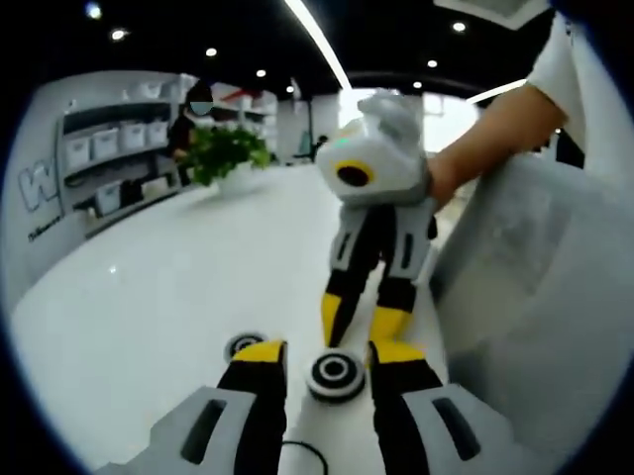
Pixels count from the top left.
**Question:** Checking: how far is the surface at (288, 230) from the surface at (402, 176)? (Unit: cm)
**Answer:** 30.9

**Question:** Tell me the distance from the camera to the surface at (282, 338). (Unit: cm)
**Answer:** 17.7

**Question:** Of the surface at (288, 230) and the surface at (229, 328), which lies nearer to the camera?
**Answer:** surface at (229, 328)

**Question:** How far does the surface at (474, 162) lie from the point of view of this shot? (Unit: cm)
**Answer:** 19.1

